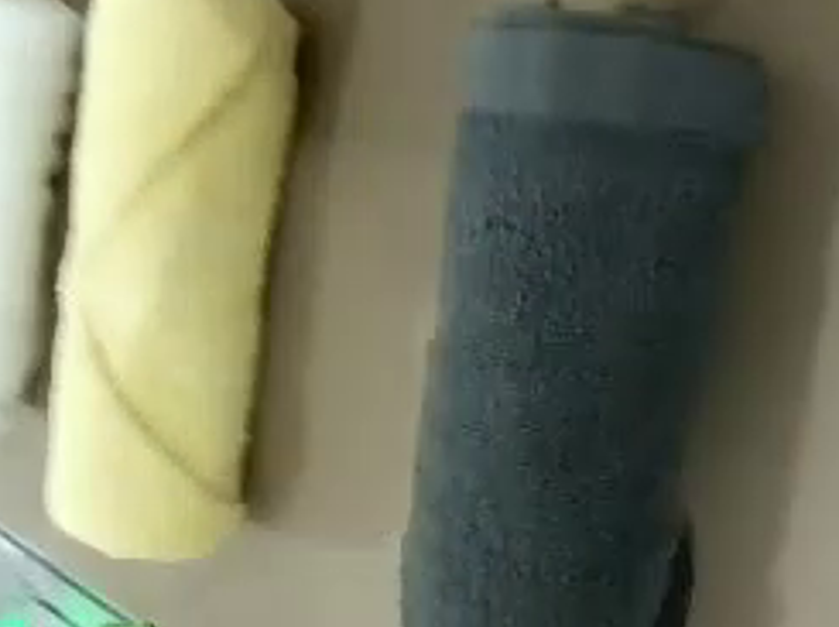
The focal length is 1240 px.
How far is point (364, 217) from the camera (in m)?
0.437
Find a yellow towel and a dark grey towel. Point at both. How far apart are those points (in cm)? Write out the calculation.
Yellow towel: pixel (190, 46), depth ≈ 40.5 cm
Dark grey towel: pixel (607, 131), depth ≈ 28.8 cm
Offset across the image ≈ 14.6 cm
Depth offset = 40.5 − 28.8 = 11.7 cm
Total distance = √(offset across the image² + depth offset²) = √(14.6² + 11.7²) = 18.7 cm
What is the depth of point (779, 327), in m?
0.342
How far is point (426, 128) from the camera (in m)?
0.419
